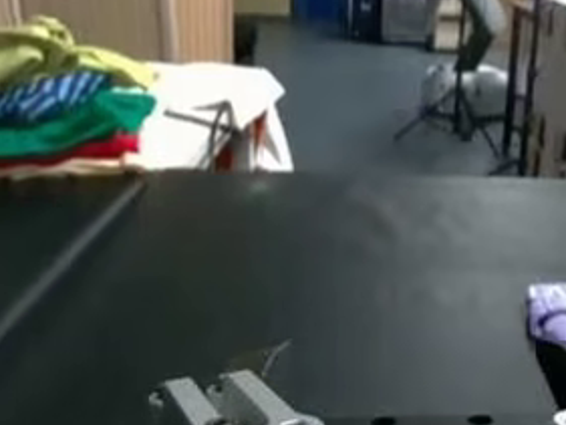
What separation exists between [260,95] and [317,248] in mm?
640

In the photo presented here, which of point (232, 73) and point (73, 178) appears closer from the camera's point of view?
point (73, 178)

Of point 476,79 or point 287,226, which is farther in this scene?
point 476,79

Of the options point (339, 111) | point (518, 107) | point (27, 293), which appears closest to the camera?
point (27, 293)

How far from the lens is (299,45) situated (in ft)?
19.403

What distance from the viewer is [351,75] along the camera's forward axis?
481.5 cm

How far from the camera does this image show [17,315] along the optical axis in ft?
1.636

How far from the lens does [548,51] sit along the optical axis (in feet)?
6.033

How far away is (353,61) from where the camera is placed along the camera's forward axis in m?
5.262

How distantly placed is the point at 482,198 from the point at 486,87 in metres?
3.261

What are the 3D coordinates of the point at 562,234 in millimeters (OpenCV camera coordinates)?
(253, 20, 568)

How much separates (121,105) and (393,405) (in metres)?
0.617

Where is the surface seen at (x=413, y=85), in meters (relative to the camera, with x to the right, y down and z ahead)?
(0.912, -0.879, 4.489)

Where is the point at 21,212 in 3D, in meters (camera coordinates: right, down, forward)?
(-0.240, -0.001, 0.664)

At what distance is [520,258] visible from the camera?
0.533 metres

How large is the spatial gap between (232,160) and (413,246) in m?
0.790

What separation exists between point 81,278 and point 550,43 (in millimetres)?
1664

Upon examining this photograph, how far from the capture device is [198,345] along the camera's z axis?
17.79 inches

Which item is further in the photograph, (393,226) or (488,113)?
(488,113)

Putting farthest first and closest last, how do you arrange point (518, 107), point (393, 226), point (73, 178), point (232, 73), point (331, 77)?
1. point (331, 77)
2. point (518, 107)
3. point (232, 73)
4. point (73, 178)
5. point (393, 226)

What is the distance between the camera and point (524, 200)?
0.640 metres

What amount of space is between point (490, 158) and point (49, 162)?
2718 millimetres

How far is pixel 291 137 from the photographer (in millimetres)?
3489
